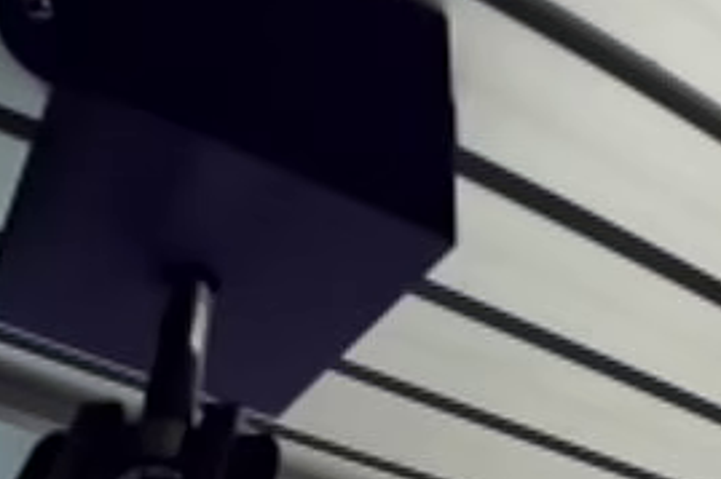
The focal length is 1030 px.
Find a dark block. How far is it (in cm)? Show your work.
Location: (247, 137)
Opposite edges: (52, 94), (450, 229)
Apparent size = √((450 − 52)² + (229 − 94)²) = 420 px
Real size ≈ 7.6 cm
Distance = focal length × real size / apparent size = 1030 × 7.6 / 420 = 18.6 cm
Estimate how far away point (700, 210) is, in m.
0.275
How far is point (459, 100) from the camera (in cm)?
25.0
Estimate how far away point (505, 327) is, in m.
0.328
